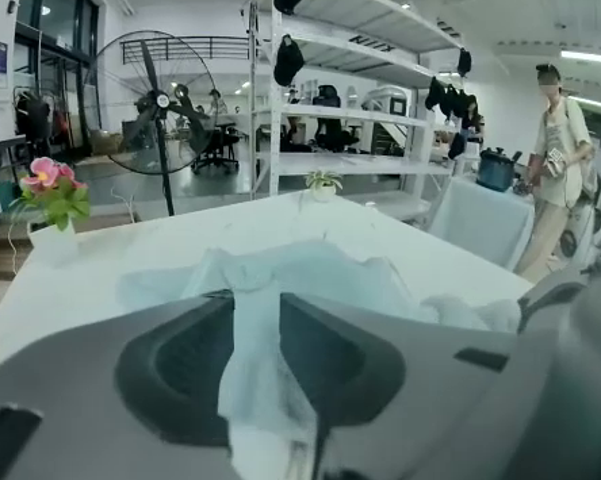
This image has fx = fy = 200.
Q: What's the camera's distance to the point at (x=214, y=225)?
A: roughly 364 mm
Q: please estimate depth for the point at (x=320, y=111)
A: roughly 1061 mm
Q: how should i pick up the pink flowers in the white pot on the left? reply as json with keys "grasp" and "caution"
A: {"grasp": "hold the white pot around its sides", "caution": "keep it upright and don't squeeze the petals or leaves"}
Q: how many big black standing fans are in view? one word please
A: one
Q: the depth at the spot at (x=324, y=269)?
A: roughly 297 mm
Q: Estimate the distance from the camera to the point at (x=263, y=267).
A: roughly 286 mm
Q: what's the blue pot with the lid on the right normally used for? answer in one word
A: cooking
